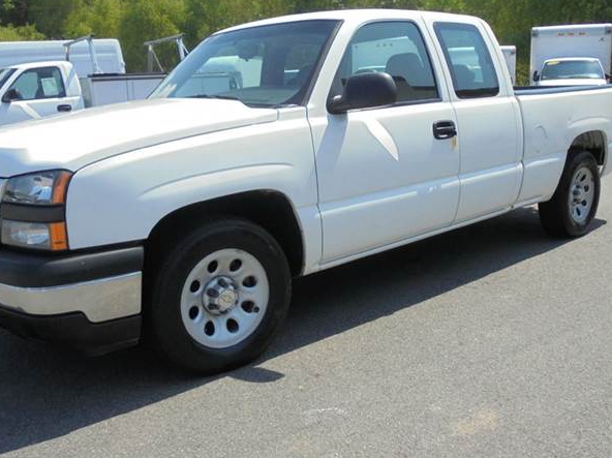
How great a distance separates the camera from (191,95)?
4.61 m

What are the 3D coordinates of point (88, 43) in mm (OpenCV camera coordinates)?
(-4918, -4181, 15733)

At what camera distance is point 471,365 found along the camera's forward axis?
12.6 ft

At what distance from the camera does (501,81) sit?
5.45 metres

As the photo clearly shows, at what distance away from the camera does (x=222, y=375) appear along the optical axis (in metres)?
3.81

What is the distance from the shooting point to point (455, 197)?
4963 mm

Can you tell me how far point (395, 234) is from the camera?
4606 mm

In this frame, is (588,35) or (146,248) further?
(588,35)

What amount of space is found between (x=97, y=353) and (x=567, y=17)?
33.4 m

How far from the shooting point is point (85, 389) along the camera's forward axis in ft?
12.2

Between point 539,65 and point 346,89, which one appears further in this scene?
point 539,65

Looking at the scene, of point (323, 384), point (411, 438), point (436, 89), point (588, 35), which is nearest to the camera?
point (411, 438)

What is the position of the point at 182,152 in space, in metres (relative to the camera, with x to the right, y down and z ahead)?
(-0.62, -0.38, 3.48)

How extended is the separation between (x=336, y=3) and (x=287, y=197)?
40.6 meters

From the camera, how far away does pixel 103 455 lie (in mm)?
3039

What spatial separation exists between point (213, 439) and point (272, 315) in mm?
955

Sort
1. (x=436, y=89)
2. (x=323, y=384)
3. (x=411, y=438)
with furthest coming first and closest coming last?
(x=436, y=89) → (x=323, y=384) → (x=411, y=438)

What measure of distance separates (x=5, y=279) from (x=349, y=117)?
2.16 metres

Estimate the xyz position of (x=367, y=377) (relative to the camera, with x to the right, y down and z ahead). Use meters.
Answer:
(0.33, 0.79, 3.74)

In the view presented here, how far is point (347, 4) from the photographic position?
42.5 m

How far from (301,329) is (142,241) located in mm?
1516

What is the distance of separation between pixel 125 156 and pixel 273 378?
1.40 metres
